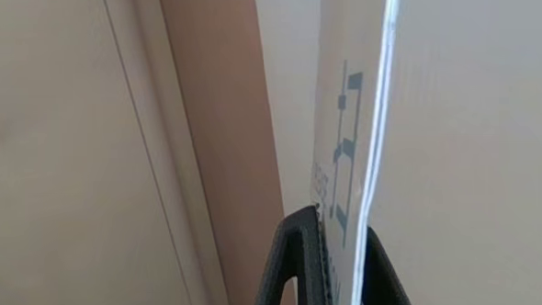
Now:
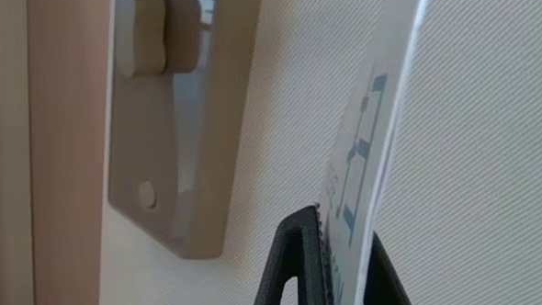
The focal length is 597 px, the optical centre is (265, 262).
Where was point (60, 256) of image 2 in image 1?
[204, 51]
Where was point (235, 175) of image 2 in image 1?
out of view
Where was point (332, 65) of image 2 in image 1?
out of view
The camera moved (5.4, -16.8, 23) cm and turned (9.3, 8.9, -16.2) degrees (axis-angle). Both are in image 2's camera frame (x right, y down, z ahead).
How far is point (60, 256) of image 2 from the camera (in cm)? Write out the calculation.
Match in image 1: (204, 51)
Lens distortion: small
Corrected for the turn = (204, 51) rotated by (-9.3, -8.9, 16.2) degrees = (161, 130)
Disparity in y = 130 - 256 = -126 px
Pixels from centre = 130 - 262 = -132 px
Depth = (focal length * move down - pixels from centre * move ahead) / disparity = (597 * (-16.8) - (-132) * 23) / (-126) = (-10029.6 - (-3036)) / (-126) = -6993.6 / (-126) = 55.5 cm
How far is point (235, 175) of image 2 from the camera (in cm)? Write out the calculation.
Match in image 1: out of view, so can't triangulate
Depth by eye ~ 26.8 cm
